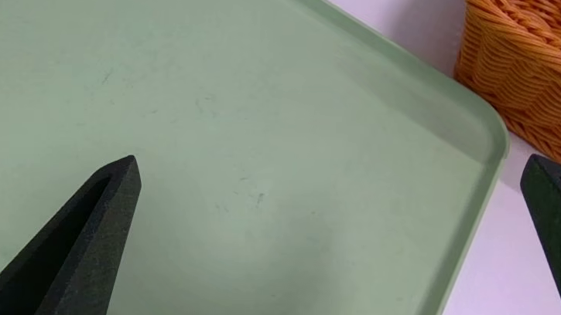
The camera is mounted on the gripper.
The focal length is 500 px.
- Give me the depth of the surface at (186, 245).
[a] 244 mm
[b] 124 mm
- a
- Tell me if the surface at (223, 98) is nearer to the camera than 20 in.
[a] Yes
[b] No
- a
